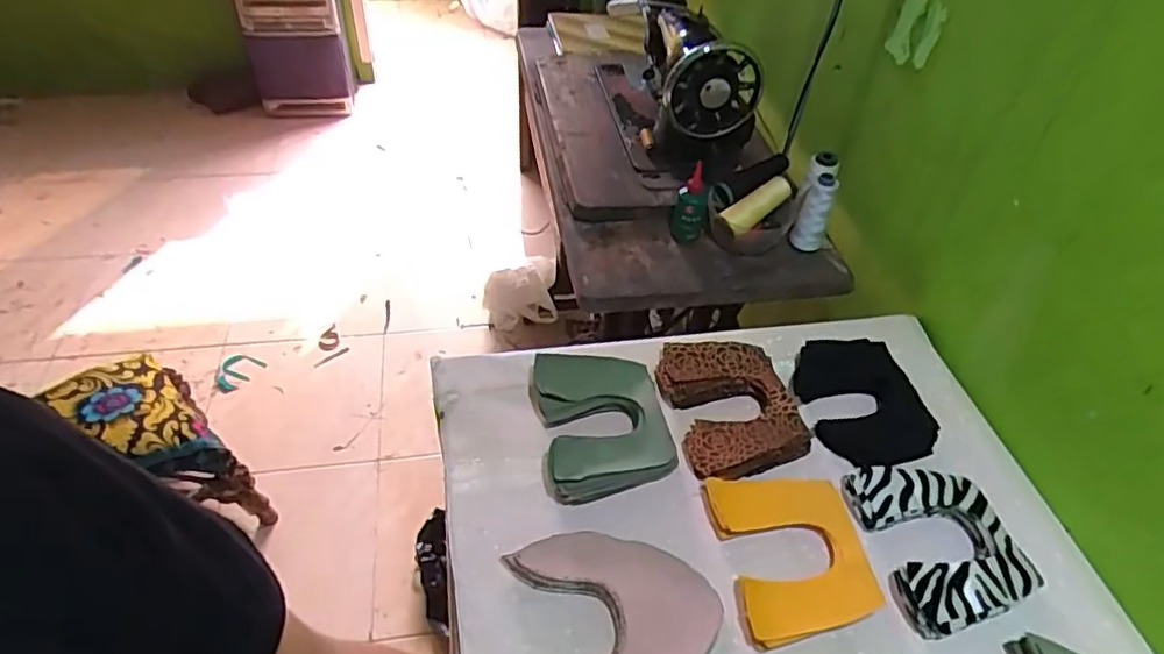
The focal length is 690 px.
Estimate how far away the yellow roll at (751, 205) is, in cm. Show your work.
Opposite edges: (727, 226), (791, 184)
Actual span: about 10.6 cm
Apparent span = sqrt((791 - 727)^2 + (226 - 184)^2) = 77 px
Depth = focal length * actual span / apparent span = 690 * 10.6 / 77 = 95.0 cm
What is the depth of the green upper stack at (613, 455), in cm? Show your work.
Opposite edges: (589, 355), (589, 502)
Actual span: about 15.4 cm
Apparent span = 502 - 355 = 147 px
Depth = focal length * actual span / apparent span = 690 * 15.4 / 147 = 72.3 cm
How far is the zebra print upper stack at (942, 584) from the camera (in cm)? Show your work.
Opposite edges: (869, 466), (952, 635)
Actual span: about 17.7 cm
Apparent span = sqrt((952 - 869)^2 + (635 - 466)^2) = 188 px
Depth = focal length * actual span / apparent span = 690 * 17.7 / 188 = 65.0 cm
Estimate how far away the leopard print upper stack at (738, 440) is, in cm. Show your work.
Opposite edges: (699, 341), (752, 475)
Actual span: about 15.8 cm
Apparent span = sqrt((752 - 699)^2 + (475 - 341)^2) = 144 px
Depth = focal length * actual span / apparent span = 690 * 15.8 / 144 = 75.7 cm
